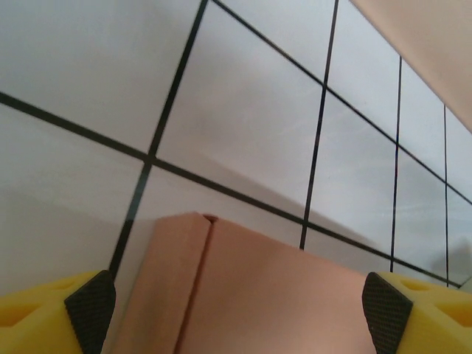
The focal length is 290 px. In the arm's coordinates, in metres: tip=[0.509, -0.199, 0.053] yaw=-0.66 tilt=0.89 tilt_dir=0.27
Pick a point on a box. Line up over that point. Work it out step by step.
Box: pixel (258, 294)
Spot straight below the gripper: (235, 284)
Offset right in the picture: about 0.009 m
Offset up in the picture: about -0.004 m
Picture right, in the arm's axes = (cos(yaw), sin(yaw)) = (cos(-0.66), sin(-0.66)) = (0.790, -0.613)
Picture up, in the arm's axes = (-sin(yaw), cos(yaw)) = (0.613, 0.790)
Move = offset right * picture right + offset up * picture up = 0.009 * (0.790, -0.613) + (-0.004) * (0.613, 0.790) = (0.005, -0.009) m
Target = tip + move = (0.509, -0.199) + (0.005, -0.009) = (0.514, -0.208) m
Distance to move = sqrt(0.005^2 + (-0.009)^2) = 0.010 m
Lined up already (within 0.02 m)? 0.010 < 0.02, so yes
